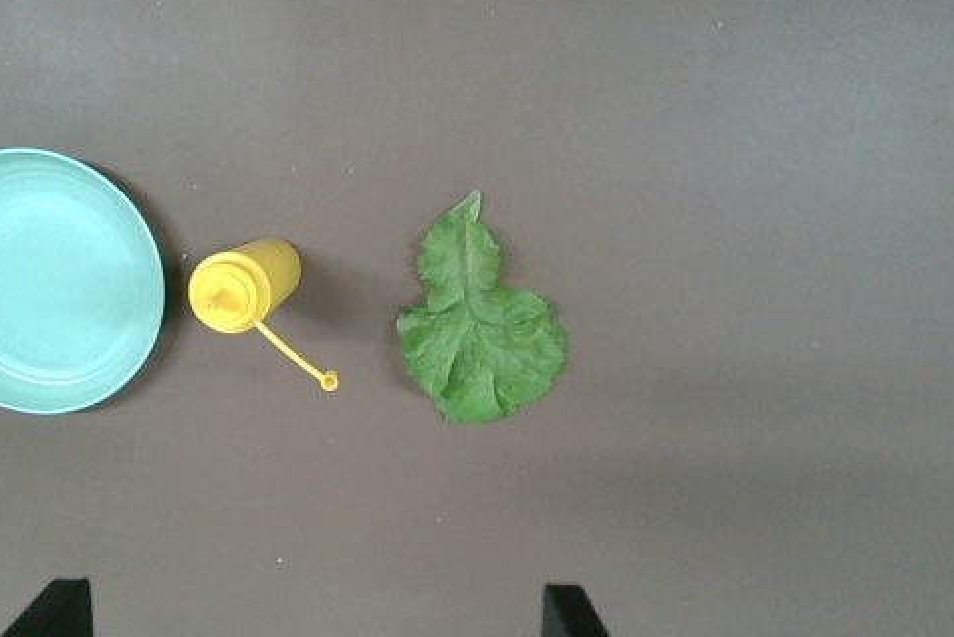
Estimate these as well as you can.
If a line-scan sensor read this frame column by column starting from the left edge, which would it capture first, the yellow squeeze bottle seen at [244, 280] or the leaf?
The yellow squeeze bottle.
If the yellow squeeze bottle seen at [244, 280] is to end up where the leaf is now, must it go left or right in the camera view?
Right.
